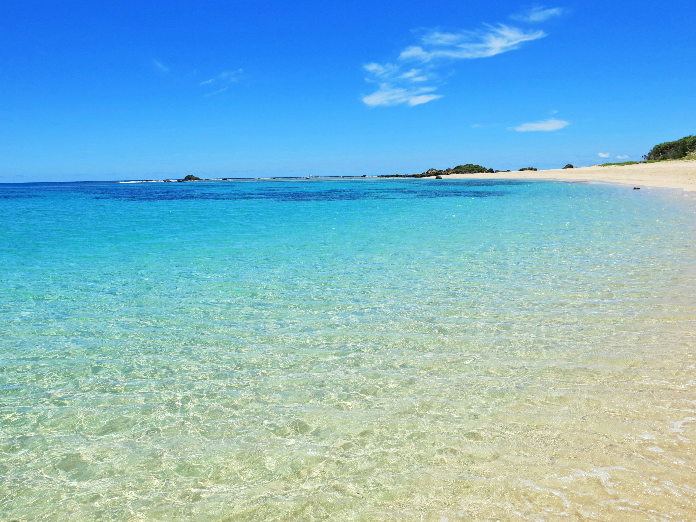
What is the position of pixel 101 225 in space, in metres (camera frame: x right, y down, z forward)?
(-14.83, -2.12, 24.95)

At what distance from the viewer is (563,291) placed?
28.3ft

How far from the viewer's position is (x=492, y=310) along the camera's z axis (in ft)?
24.9

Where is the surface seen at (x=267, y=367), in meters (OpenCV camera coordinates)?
(-1.09, 1.43, 5.58)

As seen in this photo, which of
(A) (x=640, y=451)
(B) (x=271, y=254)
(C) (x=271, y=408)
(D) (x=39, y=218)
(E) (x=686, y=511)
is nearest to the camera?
(E) (x=686, y=511)

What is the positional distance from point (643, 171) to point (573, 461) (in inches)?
2842

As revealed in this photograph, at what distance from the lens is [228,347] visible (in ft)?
20.6

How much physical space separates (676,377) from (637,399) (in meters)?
0.88

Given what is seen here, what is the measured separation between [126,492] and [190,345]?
3081mm

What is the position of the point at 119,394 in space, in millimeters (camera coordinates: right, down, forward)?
(-2740, 1605, 4984)

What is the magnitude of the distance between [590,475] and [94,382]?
5.54 metres

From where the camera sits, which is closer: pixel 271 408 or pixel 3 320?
pixel 271 408

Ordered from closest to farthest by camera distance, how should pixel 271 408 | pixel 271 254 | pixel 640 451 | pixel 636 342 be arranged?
pixel 640 451, pixel 271 408, pixel 636 342, pixel 271 254

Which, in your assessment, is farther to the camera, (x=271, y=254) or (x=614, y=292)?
(x=271, y=254)

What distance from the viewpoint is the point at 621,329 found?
21.1 ft

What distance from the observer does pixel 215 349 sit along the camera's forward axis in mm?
6193

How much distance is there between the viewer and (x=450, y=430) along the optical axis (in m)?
4.07

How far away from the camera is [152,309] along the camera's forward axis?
26.8ft

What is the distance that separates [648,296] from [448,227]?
13.1 meters

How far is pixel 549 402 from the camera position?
445 cm

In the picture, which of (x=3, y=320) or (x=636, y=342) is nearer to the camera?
(x=636, y=342)

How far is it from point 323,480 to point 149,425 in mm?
2079

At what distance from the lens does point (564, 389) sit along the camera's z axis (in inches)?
186
